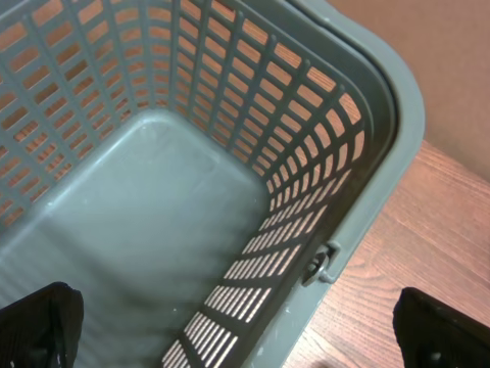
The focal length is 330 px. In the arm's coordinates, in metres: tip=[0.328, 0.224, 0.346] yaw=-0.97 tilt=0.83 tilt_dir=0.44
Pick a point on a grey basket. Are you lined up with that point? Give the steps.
Grey basket: at (162, 144)
Where the gripper would land if lowered vertically: (185, 307)
Gap right in the picture ≈ -0.045 m
Gap up in the picture ≈ 0.215 m
Picture right, in the arm's axes = (cos(yaw), sin(yaw)) = (cos(-0.97), sin(-0.97)) = (0.565, -0.825)
Picture up, in the arm's axes = (-sin(yaw), cos(yaw)) = (0.825, 0.565)
Move = gap right * picture right + gap up * picture up = -0.045 * (0.565, -0.825) + 0.215 * (0.825, 0.565) = (0.152, 0.159) m
New position = tip + move = (0.328, 0.224) + (0.152, 0.159) = (0.480, 0.383) m
Distance to move = sqrt(0.152^2 + 0.159^2) = 0.220 m
Lined up (within 0.02 m)? 0.220 >= 0.02, so no
